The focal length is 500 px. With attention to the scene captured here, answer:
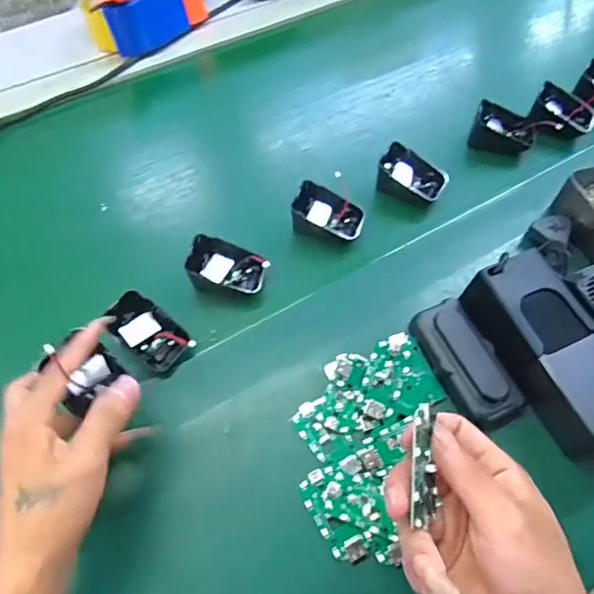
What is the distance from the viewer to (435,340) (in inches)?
16.22

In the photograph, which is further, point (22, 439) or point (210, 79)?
point (210, 79)

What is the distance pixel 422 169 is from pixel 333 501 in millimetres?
338

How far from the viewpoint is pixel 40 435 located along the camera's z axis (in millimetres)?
298

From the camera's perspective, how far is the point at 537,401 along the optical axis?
0.403m

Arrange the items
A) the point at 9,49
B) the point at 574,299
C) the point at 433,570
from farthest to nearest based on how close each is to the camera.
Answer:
the point at 9,49 → the point at 574,299 → the point at 433,570

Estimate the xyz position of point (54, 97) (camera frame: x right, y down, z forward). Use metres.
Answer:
(-0.302, -0.248, 0.621)

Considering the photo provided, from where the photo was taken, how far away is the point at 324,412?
0.393 meters

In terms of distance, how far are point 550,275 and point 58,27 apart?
2.372 feet

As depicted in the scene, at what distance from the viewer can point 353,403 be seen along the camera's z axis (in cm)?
39.4

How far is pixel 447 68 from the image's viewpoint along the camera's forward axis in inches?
25.79

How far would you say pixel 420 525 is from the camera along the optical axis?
25.6 centimetres

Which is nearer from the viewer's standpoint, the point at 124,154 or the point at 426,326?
the point at 426,326

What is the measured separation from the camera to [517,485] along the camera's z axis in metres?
0.271

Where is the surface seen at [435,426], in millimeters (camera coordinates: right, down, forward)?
(78, 73, 281)

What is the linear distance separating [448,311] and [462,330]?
1.9 centimetres

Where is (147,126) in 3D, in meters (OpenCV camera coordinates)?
(-0.213, -0.244, 0.711)

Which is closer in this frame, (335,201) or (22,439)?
(22,439)

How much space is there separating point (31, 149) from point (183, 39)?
25.2 centimetres

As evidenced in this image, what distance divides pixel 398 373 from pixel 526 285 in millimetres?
124

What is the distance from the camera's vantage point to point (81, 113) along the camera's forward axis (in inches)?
25.36

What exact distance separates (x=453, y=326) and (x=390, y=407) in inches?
3.35

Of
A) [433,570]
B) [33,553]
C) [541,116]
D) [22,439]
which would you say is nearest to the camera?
[433,570]
